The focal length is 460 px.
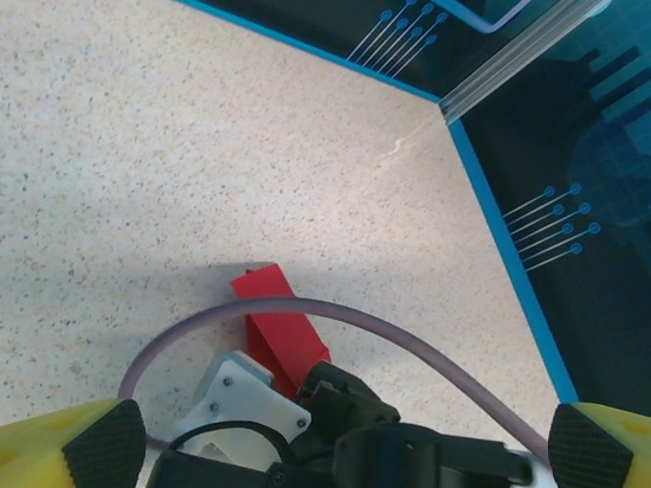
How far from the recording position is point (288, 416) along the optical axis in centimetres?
26.3

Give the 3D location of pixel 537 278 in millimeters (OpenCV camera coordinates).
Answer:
(379, 62, 807)

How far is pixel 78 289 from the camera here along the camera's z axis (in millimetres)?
345

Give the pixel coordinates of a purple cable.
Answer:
[352, 320]

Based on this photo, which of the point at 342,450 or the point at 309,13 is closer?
the point at 342,450

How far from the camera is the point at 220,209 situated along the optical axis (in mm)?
459

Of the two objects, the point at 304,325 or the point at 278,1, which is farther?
the point at 278,1

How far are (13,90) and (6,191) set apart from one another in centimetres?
9.6

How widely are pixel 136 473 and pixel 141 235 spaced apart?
0.33 meters

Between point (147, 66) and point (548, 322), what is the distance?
724 millimetres

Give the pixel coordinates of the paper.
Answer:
(278, 320)

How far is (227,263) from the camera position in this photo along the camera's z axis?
1.428ft

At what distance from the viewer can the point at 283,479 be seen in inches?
7.50

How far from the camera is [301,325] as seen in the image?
1.383 feet

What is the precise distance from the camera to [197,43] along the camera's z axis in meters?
0.55

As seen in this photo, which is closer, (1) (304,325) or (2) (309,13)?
(1) (304,325)

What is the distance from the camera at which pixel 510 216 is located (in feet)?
2.80

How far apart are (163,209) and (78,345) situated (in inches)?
5.56

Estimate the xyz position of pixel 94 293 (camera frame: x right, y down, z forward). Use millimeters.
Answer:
(-175, 37, 351)
